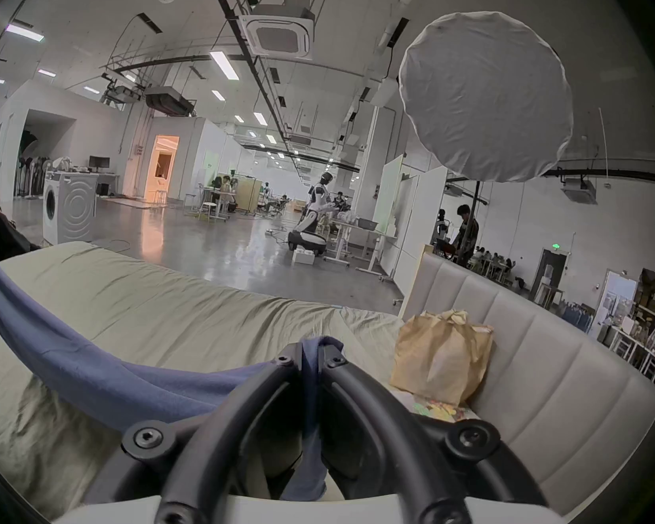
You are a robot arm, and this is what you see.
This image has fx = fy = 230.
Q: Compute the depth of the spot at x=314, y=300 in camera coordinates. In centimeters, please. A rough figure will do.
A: 226 centimeters
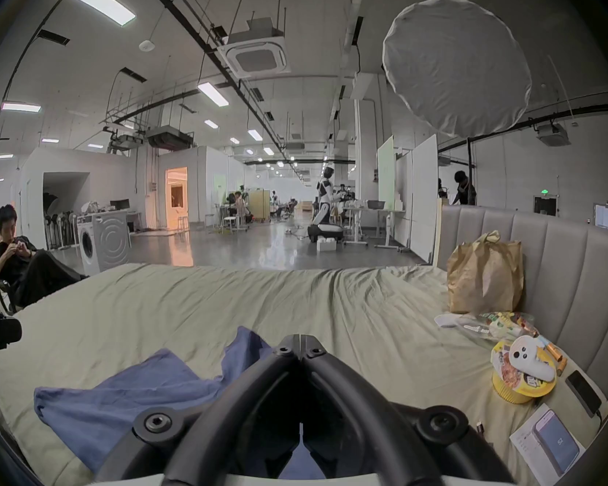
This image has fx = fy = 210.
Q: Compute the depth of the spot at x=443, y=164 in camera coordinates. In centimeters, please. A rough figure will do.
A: 709 centimeters
